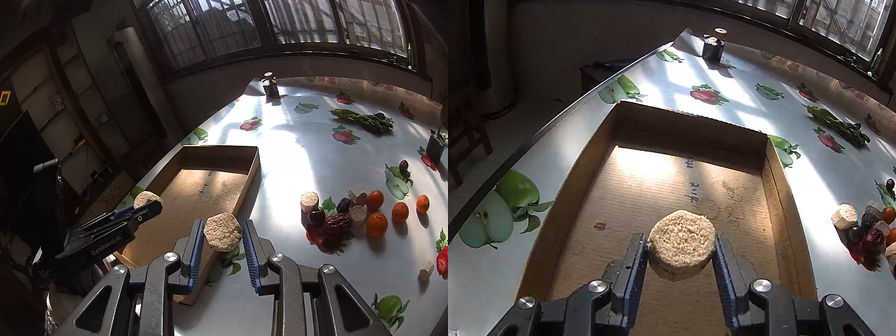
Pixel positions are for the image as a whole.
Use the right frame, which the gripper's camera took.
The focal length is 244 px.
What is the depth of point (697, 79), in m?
0.499
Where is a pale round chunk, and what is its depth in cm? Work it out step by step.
Location: (682, 250)
Edges: (648, 237), (712, 254)
Span in pixels = √((712 - 648)² + (254 - 237)²) = 66 px
True span ≈ 3.0 cm
Depth = focal length · true span / span in pixels = 244 · 3.0 / 66 = 11.1 cm
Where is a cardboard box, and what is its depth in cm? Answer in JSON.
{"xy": [681, 305], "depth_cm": 16.6}
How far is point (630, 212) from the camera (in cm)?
22.0
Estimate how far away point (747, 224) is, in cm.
23.6
